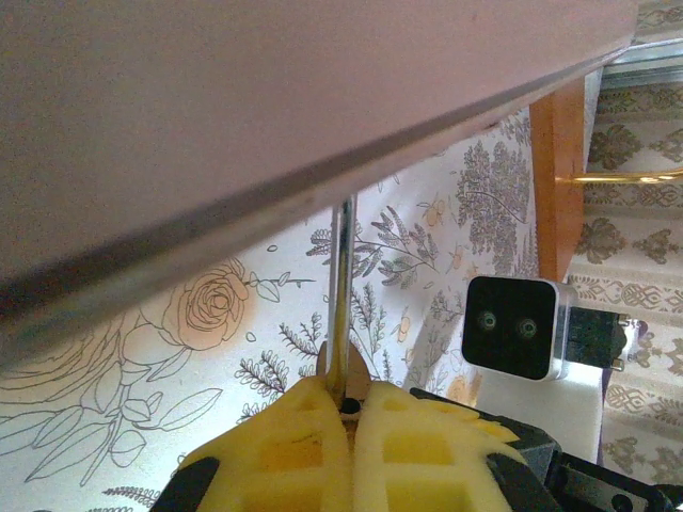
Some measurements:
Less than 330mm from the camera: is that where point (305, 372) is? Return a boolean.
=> True
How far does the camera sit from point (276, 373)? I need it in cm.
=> 14.8
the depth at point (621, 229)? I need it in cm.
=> 59.1
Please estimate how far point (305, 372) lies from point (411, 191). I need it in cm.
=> 10.2
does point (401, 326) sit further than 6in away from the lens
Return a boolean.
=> True
